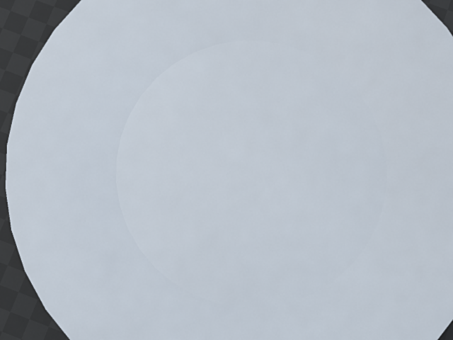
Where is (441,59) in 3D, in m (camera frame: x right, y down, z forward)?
(0.097, -0.050, 0.368)

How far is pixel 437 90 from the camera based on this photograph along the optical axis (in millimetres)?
368

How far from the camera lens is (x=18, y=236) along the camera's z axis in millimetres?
351

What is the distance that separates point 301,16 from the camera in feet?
1.245

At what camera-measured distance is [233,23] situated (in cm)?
38.1

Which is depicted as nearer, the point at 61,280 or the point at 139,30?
the point at 61,280

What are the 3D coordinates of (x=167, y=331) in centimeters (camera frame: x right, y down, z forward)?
(-2.5, 6.9, 35.3)

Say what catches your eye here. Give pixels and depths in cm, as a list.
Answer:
- plate [238, 171]: 37.2 cm

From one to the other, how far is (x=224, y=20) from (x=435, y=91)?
0.102m

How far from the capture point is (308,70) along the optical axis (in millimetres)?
380

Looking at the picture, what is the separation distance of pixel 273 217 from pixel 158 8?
109mm

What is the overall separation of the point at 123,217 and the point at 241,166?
0.058 m

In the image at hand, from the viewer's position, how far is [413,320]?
1.145 ft

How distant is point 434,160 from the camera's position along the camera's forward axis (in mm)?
366

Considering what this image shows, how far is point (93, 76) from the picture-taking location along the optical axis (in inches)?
14.61

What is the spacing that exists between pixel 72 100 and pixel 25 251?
7.0 cm
